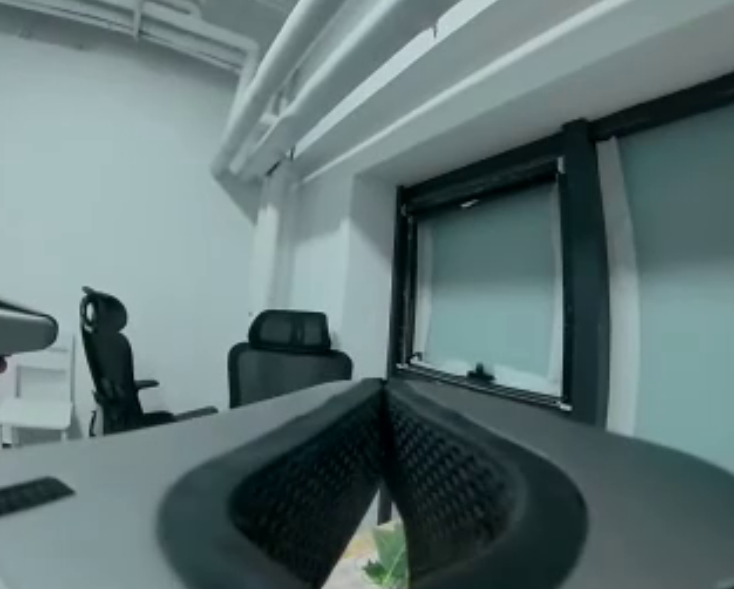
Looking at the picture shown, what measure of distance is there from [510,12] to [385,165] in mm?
785

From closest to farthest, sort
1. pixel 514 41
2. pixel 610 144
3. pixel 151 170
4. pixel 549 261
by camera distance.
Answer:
pixel 514 41 → pixel 610 144 → pixel 549 261 → pixel 151 170

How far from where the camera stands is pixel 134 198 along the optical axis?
1932 mm

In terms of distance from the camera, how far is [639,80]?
63.1 centimetres

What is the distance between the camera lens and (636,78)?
0.622 meters

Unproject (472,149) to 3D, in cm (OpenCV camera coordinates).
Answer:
(38.5, -51.9, 117.1)

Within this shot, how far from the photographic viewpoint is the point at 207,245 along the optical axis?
2.191 m

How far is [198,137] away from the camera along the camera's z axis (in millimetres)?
2105

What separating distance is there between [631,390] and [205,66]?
9.676 ft

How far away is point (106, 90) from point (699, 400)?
3.154 m

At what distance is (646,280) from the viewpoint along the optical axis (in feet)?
2.729

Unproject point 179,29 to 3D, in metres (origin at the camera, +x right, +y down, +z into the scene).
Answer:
(-1.207, -1.537, 1.645)

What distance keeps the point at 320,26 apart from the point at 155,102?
1.764 meters

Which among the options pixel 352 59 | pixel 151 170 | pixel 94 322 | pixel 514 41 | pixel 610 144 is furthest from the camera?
pixel 151 170

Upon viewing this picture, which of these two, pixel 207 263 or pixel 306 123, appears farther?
pixel 207 263

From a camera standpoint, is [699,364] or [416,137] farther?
[416,137]

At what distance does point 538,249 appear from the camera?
3.694ft

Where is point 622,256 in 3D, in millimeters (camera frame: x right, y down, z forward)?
(737, -75, 881)

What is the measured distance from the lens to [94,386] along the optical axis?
59.21 inches

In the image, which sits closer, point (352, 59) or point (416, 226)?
point (352, 59)

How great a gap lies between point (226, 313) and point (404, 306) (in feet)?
4.094

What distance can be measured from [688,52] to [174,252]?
2.524m

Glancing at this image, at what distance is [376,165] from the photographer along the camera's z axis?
1403 millimetres
